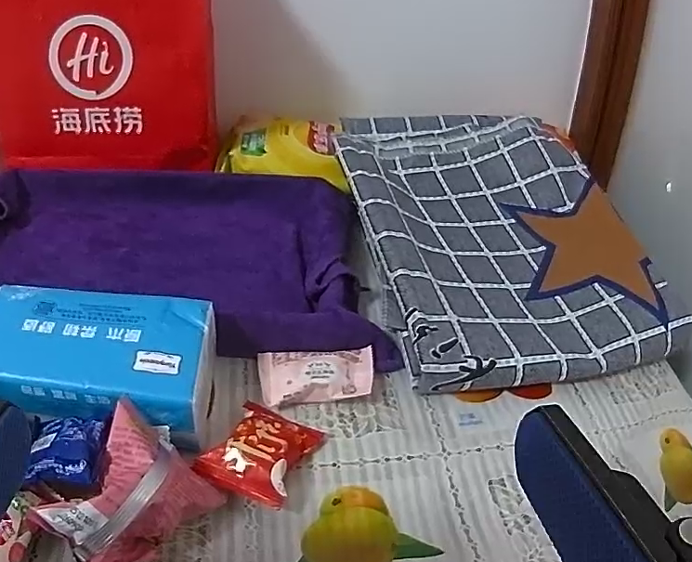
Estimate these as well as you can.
The vector from the yellow packet @ [277, 150] to the red packet @ [258, 447] has a length of 34.3 centimeters.
The camera's distance to the yellow packet @ [277, 150] comes out to 56.9 centimeters.
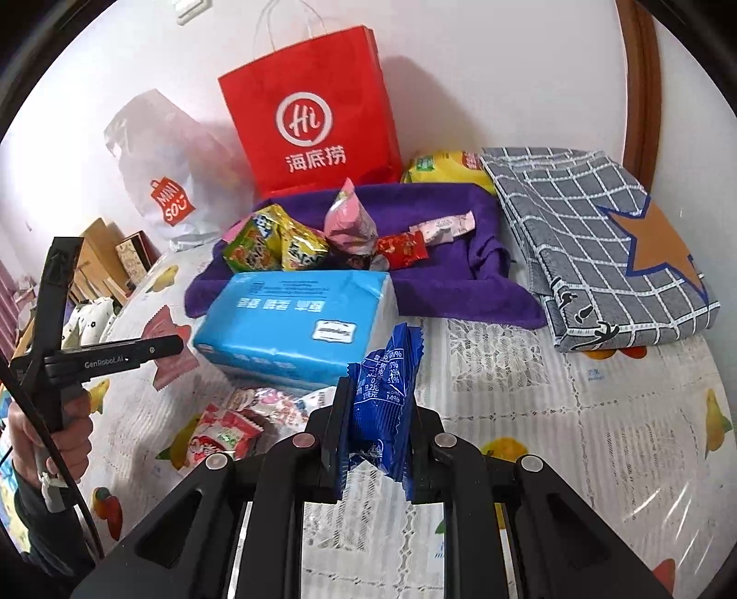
The vector from the spot at [403, 261] to the spot at [260, 344] has a length of 16.4 centimeters.
The camera's distance to the blue packet @ [384, 405] comes out to 8.6 centimeters.
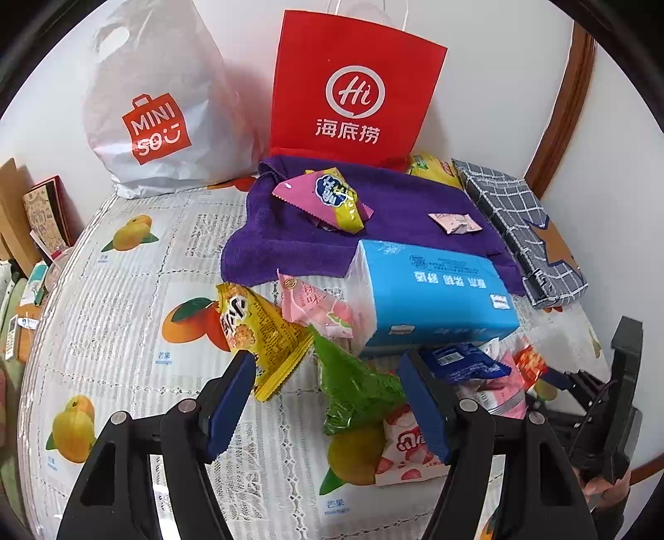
The vector from the pink-and-yellow packet @ [332, 200] to the fruit-print tablecloth @ [125, 316] has a length of 24.5 centimeters.
The camera's distance to the pink-and-yellow packet @ [332, 200] comes out to 26.4 centimeters.
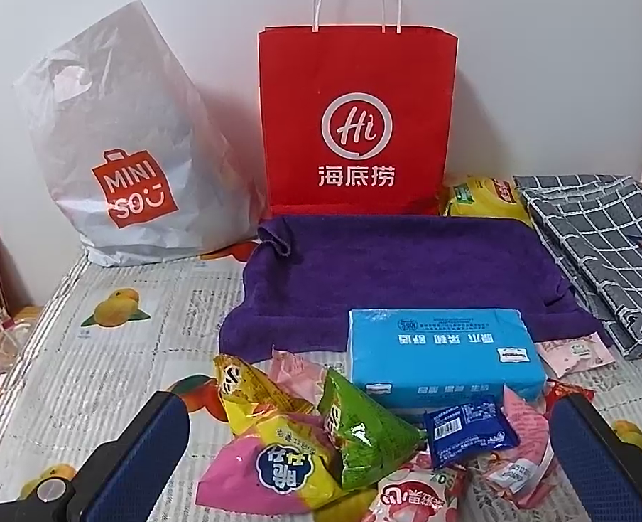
The vector from the green bag @ [361, 436] to the red paper bag @ [357, 119] has a length of 36.4 centimeters.
The camera's distance to the folded checked cloth @ [634, 262] comes out to 47.6 centimeters.
